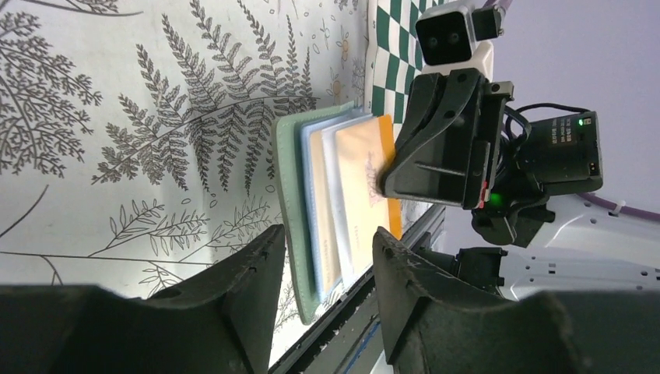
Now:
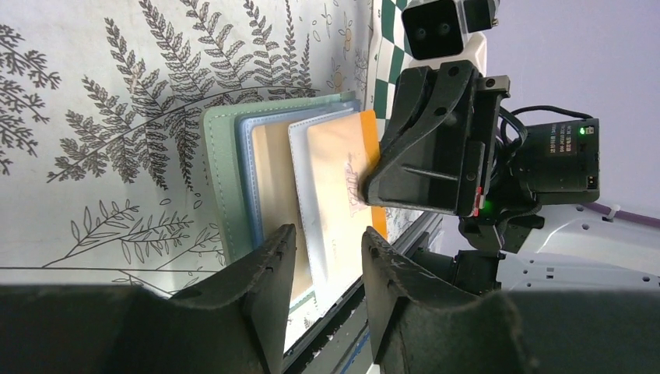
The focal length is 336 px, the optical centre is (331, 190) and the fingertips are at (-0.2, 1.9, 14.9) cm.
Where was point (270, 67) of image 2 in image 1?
[274, 79]
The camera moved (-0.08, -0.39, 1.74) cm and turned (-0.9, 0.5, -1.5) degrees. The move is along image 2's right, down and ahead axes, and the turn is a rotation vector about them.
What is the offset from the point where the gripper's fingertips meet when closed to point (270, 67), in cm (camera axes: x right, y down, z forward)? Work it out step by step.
Match in image 1: (274, 79)
Lens distortion: small
Corrected for the turn = (274, 79) rotated by (0.9, -0.5, 1.5) degrees = (274, 71)
Shift in x = 274 - 270 = 4 px, too small to triangulate
Depth by eye: about 18.1 cm
Right of the camera = (x - centre x) * depth / focal length = (270 - 331) * 18.1 / 336 = -3.3 cm
Down from the camera = (y - centre y) * depth / focal length = (67 - 190) * 18.1 / 336 = -6.6 cm
Offset = (right, down, depth) - fingertips = (-3.3, -6.6, 18.1) - (-0.2, 1.9, 14.9) = (-3.1, -8.5, 3.2) cm
Between the fingers? no
